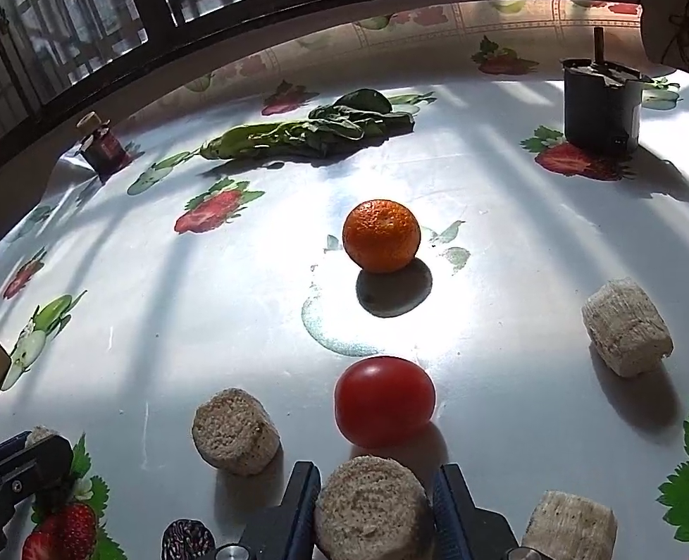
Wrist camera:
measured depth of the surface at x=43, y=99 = 1294 mm.
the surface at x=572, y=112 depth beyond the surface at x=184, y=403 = 84 mm.
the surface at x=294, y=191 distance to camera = 295 mm.
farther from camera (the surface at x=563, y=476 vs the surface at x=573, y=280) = The surface at x=573, y=280.
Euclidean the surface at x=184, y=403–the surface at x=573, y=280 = 177 mm.
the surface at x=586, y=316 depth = 136 mm.
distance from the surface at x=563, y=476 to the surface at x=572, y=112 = 251 mm.
